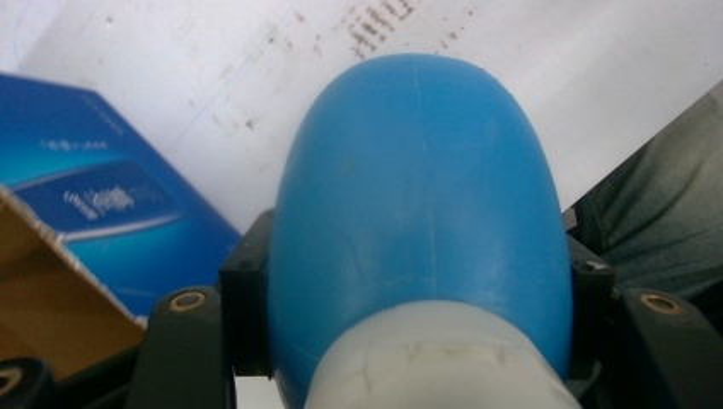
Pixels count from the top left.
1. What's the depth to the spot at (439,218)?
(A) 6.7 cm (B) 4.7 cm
A
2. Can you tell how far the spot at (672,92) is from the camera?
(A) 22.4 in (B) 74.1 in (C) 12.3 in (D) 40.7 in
C
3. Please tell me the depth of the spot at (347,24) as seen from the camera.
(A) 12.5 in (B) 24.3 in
A
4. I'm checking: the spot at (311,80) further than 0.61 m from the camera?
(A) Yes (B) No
B
